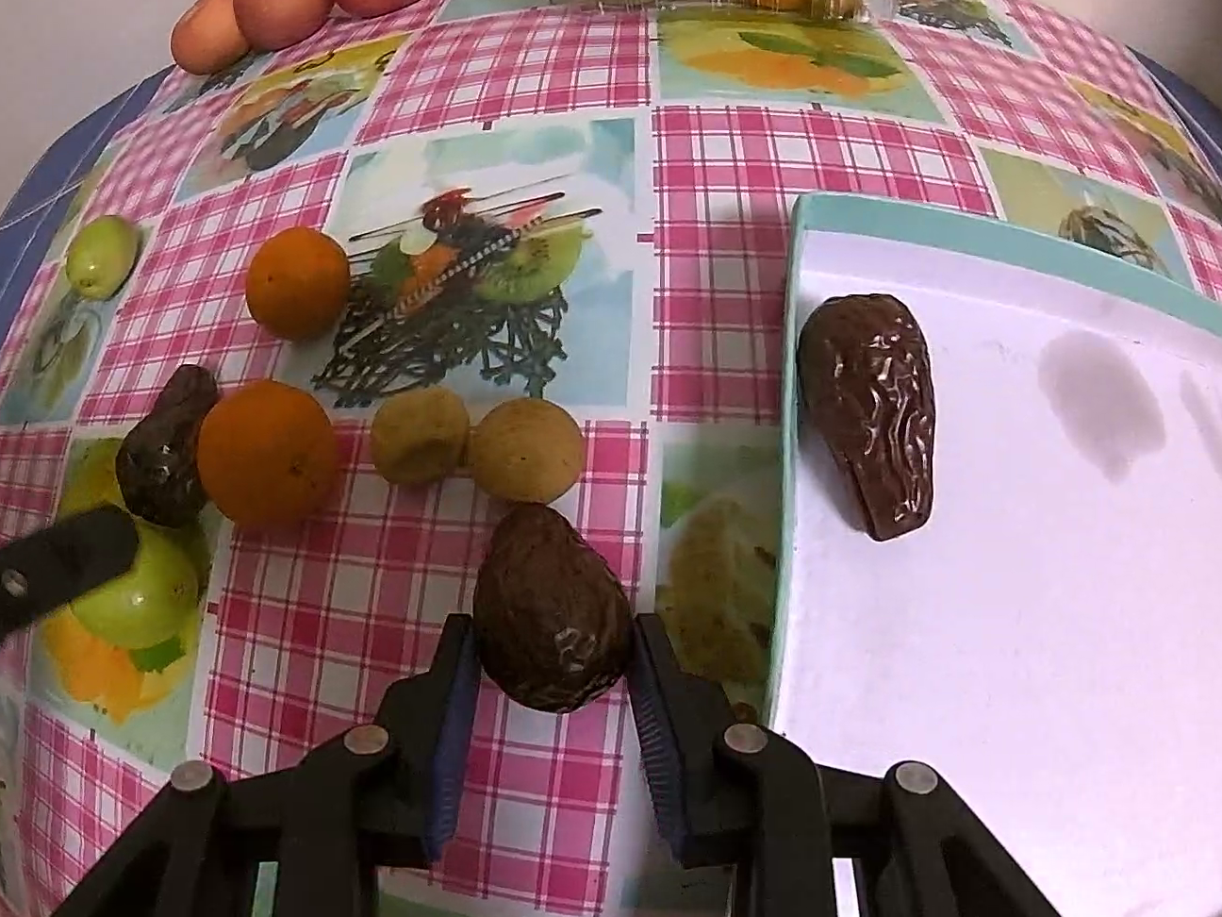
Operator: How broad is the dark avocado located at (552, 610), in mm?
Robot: 37
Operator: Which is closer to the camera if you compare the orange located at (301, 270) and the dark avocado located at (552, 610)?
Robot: dark avocado
